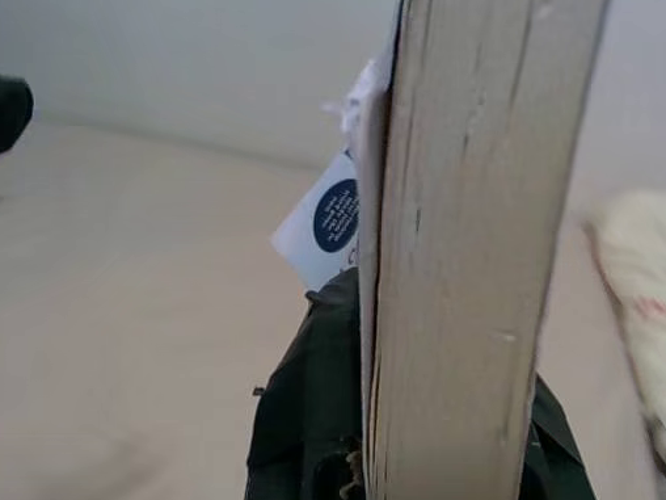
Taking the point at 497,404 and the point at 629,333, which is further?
the point at 629,333

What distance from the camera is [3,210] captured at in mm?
777

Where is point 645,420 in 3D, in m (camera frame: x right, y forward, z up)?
(0.277, 0.472, -0.151)

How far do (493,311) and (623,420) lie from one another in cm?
51.1

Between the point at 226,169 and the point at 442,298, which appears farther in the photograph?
the point at 226,169

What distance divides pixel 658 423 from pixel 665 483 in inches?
2.21

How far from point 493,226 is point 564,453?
33 mm

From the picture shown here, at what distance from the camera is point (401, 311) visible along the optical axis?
60mm

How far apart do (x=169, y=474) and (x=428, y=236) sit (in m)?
0.47

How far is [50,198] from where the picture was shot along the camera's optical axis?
2.608 feet

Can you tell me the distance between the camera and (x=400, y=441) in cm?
6.2

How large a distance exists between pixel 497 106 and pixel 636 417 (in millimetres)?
524

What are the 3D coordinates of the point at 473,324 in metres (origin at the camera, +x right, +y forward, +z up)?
(0.015, 0.058, -0.008)

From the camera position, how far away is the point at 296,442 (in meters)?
0.07

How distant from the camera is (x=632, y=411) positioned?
1.590ft

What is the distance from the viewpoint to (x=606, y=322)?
1.931 ft

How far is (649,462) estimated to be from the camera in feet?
1.45

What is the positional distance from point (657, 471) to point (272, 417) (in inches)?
19.00

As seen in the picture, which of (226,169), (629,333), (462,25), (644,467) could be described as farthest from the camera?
(226,169)

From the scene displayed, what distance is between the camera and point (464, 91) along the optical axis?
0.05 metres

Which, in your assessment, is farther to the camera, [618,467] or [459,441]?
[618,467]

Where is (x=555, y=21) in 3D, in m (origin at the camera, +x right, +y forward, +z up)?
(0.021, 0.049, 0.022)

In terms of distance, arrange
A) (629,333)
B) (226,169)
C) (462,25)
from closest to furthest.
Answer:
(462,25) < (629,333) < (226,169)
